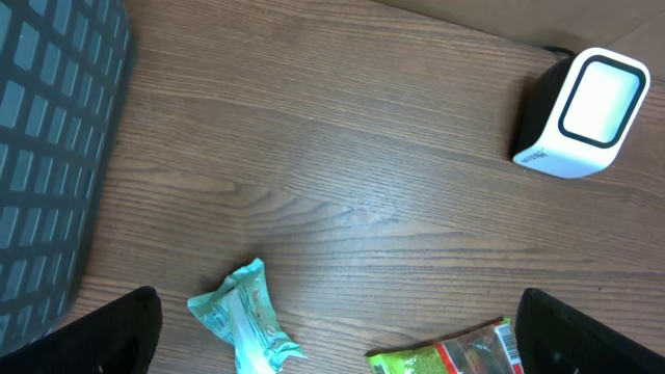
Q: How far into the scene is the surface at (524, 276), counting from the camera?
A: about 40.1 cm
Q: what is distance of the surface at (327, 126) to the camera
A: about 39.0 cm
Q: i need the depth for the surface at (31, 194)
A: about 22.6 cm
